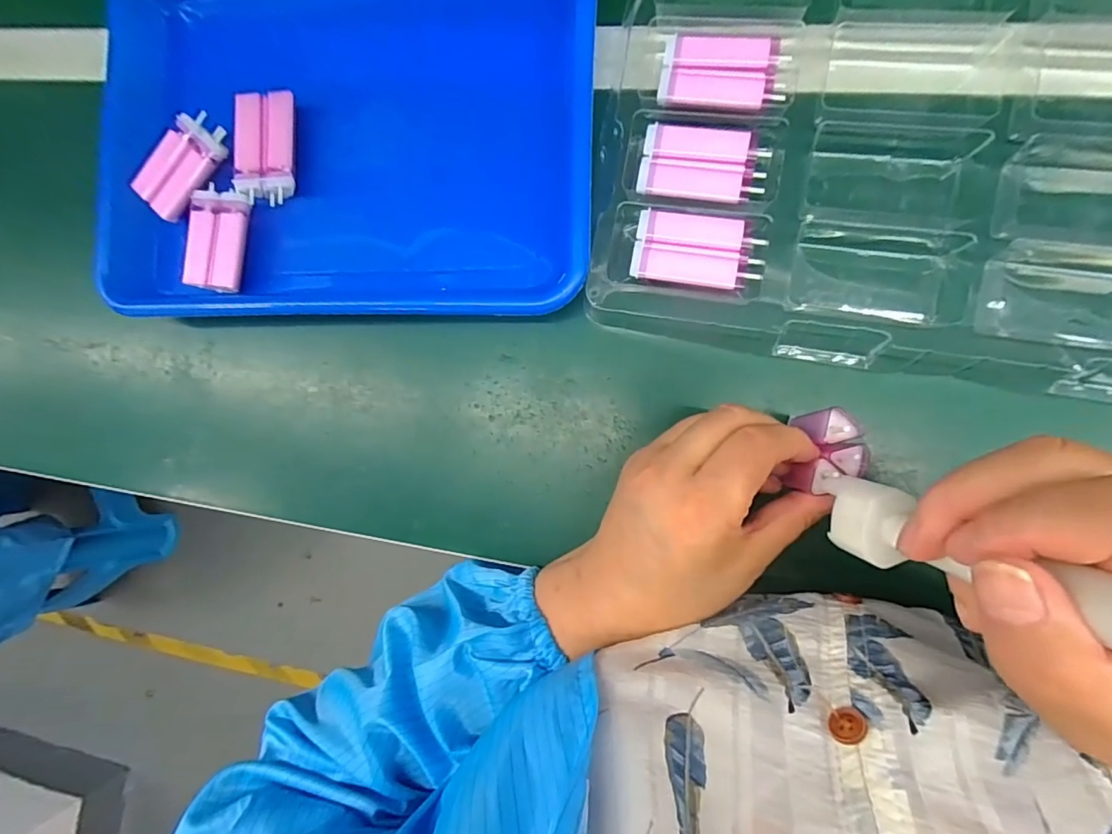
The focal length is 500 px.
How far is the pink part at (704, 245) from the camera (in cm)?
27.9
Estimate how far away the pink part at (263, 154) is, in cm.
32.7
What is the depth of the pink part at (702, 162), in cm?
28.2
